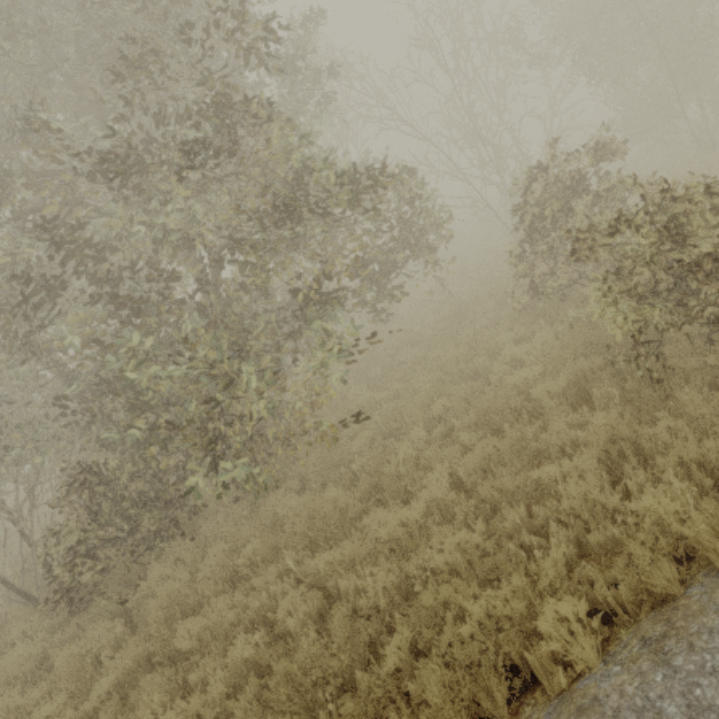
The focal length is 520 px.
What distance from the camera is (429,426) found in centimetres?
878

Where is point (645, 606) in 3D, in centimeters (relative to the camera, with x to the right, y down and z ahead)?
(216, 183, 397)

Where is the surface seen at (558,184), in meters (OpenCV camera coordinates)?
(3.61, -3.17, 8.79)

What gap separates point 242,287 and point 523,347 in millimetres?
4951

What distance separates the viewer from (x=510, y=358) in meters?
9.31

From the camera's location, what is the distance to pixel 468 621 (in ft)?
14.5

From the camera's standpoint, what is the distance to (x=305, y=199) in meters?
6.78

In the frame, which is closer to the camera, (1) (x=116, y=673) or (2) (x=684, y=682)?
(2) (x=684, y=682)

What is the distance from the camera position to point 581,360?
22.9ft

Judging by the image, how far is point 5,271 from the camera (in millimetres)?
8755

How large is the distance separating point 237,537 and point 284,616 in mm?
2605

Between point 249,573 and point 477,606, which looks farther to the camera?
point 249,573

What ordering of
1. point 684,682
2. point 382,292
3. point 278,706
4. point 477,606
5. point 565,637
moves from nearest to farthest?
point 684,682 → point 565,637 → point 477,606 → point 278,706 → point 382,292

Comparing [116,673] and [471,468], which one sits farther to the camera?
[116,673]

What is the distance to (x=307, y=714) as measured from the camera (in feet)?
16.1

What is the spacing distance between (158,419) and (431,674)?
6.05m

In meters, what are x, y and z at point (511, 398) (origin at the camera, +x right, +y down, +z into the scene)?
(2.31, 0.56, 7.71)

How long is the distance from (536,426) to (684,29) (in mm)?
14440

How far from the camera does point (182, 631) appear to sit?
271 inches

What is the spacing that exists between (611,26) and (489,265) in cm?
987

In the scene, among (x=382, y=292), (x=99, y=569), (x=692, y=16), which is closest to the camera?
(x=99, y=569)

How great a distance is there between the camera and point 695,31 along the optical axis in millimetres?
13975

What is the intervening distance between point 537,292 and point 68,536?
30.9 feet
